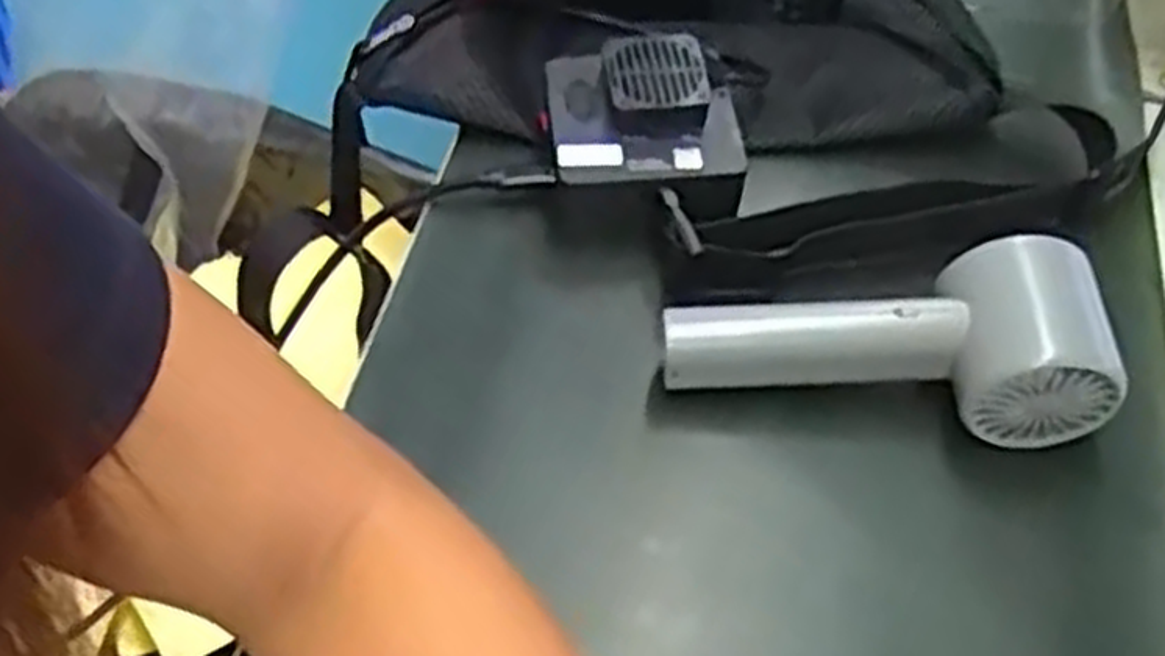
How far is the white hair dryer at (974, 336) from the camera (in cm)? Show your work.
Endpoints: (666, 389), (1100, 298)
Physical span ≈ 16.0 cm
Span in the image = √((1100 - 666)² + (389 - 298)²) = 443 px
Focal length ≈ 1180 px
Depth = focal length · physical span / span in the image = 1180 · 16.0 / 443 = 42.6 cm
